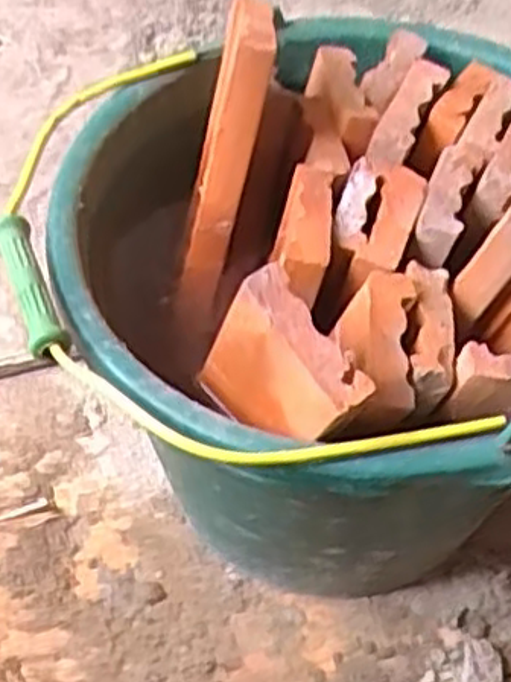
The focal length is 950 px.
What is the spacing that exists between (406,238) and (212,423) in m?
0.13

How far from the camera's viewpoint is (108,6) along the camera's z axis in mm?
949

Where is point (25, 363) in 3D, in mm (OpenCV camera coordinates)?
(-156, 16, 647)

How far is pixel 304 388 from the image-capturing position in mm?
361

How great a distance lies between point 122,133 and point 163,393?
0.561ft

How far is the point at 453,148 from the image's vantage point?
18.66 inches

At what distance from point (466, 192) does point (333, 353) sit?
0.500ft

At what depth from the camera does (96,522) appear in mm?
593

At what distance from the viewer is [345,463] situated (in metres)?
0.37

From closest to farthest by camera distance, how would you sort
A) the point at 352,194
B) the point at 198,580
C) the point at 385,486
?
the point at 385,486 < the point at 352,194 < the point at 198,580

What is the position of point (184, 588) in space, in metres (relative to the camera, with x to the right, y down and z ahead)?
(-0.043, 0.150, 0.564)

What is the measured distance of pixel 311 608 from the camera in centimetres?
56.1

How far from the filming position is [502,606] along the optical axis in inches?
22.21

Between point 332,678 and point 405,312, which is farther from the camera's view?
point 332,678

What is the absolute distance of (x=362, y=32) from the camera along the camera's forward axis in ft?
1.80

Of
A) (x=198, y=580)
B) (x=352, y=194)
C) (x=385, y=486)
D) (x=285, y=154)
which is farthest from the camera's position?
(x=198, y=580)

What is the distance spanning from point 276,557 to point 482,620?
145 millimetres

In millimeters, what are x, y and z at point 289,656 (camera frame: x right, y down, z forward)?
(20, 186, 543)

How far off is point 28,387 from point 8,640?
0.18m

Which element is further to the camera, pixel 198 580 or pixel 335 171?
pixel 198 580

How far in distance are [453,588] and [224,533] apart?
156 millimetres

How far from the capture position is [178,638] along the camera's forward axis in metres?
0.54

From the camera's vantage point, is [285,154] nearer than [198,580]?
Yes
